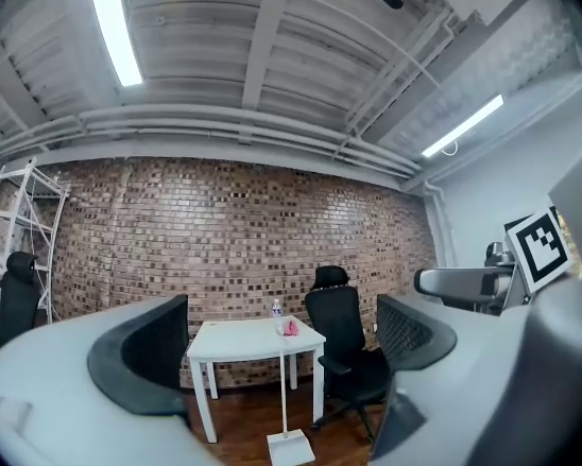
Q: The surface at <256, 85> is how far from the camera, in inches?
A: 40.2in
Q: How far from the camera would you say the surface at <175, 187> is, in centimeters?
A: 129.1cm
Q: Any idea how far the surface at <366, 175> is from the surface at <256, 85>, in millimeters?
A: 1942mm
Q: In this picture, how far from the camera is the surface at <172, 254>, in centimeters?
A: 117.4cm
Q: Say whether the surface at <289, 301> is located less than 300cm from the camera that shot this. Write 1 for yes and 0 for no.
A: 1
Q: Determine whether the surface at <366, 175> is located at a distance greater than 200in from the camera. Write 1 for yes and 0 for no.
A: 0
